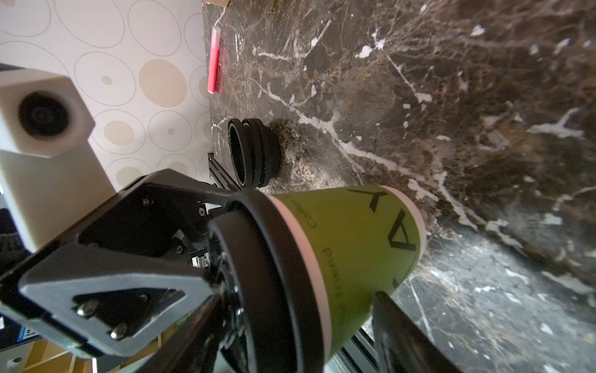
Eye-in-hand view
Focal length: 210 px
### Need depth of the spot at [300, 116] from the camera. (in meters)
0.231 meters

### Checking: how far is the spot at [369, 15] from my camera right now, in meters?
0.146 meters

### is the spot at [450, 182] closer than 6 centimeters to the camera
no

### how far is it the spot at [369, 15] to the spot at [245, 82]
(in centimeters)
23.8 centimeters

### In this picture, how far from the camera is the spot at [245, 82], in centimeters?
33.7 centimeters

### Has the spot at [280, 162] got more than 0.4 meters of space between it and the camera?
no

